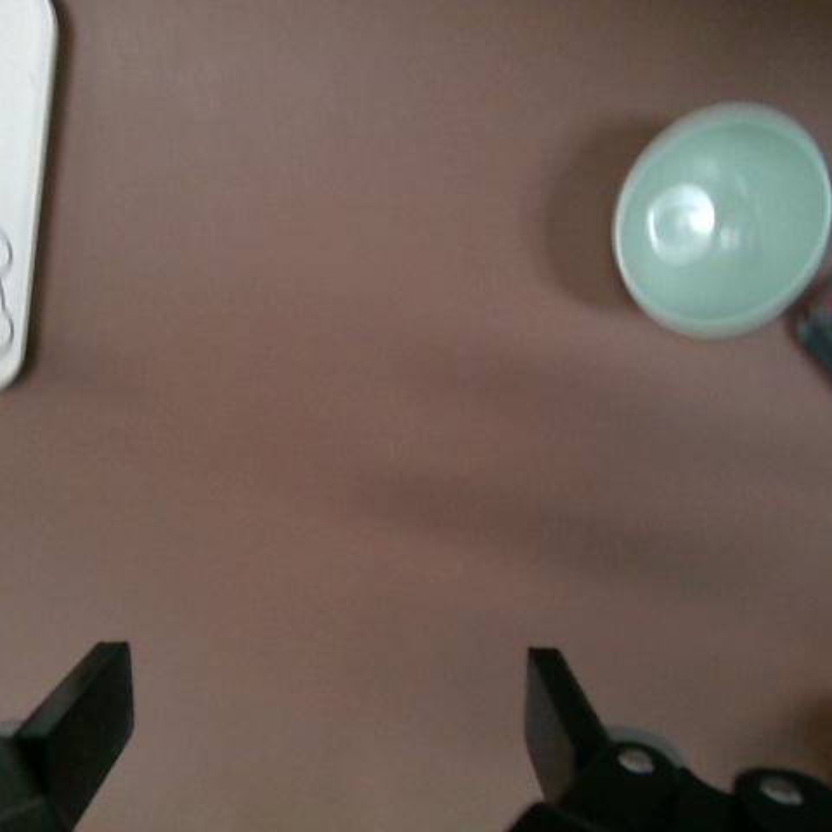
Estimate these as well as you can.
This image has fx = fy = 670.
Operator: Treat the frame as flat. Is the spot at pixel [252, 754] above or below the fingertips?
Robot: below
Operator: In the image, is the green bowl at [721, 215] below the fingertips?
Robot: no
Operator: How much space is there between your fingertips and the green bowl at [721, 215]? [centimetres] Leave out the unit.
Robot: 37.9
